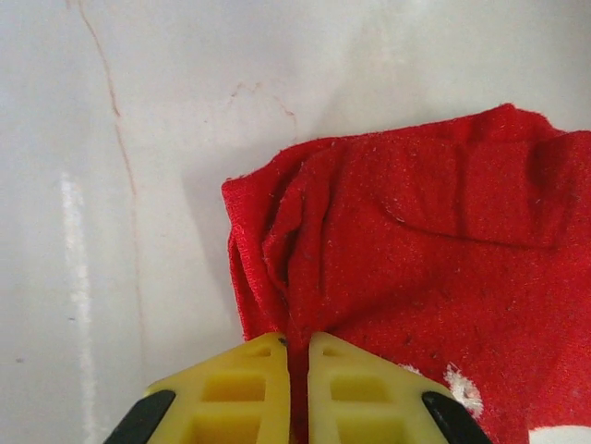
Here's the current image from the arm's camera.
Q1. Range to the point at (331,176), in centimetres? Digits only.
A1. 10.0

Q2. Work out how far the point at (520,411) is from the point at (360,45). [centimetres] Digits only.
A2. 11.8

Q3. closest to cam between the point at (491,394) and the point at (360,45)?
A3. point at (491,394)

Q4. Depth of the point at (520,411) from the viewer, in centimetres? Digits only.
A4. 9.8

